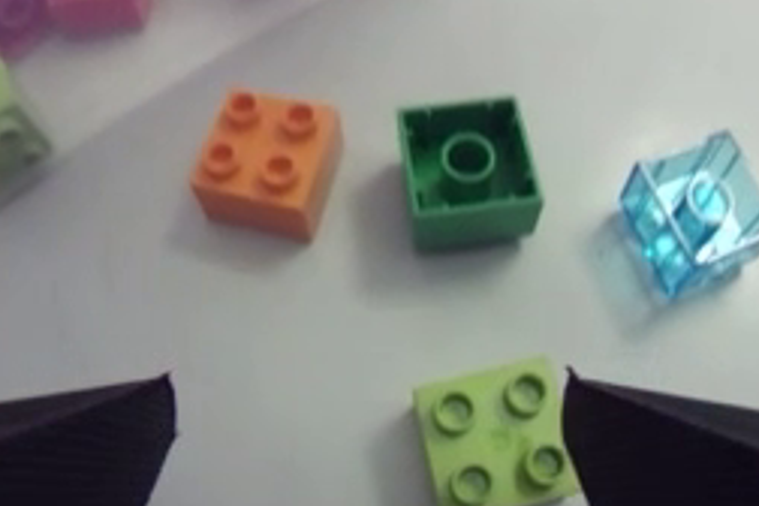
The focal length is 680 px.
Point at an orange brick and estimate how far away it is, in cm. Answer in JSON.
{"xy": [269, 164], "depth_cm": 17.0}
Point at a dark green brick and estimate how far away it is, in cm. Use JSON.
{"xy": [471, 176], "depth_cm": 17.7}
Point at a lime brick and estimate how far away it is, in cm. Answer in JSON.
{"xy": [492, 441], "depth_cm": 13.4}
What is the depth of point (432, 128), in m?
0.177
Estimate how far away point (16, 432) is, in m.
0.062
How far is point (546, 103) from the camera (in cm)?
19.8
